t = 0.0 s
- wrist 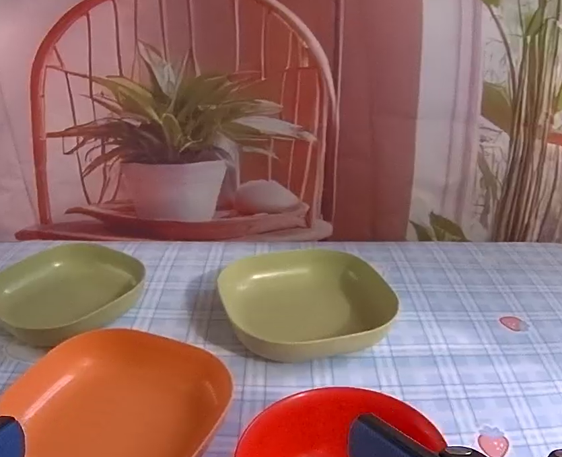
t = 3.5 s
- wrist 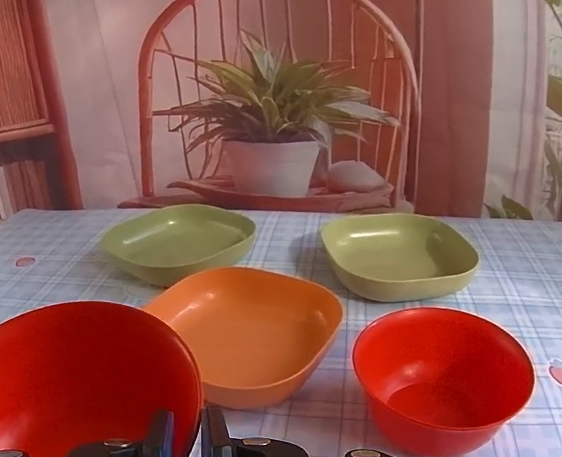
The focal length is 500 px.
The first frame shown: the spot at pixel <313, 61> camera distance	62.1 cm.
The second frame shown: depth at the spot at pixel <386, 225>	55.2 cm.
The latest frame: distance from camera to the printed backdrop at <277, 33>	67.6 cm.
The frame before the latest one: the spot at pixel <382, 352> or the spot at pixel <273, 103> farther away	The spot at pixel <273, 103>.
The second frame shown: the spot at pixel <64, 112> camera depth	74.7 cm.
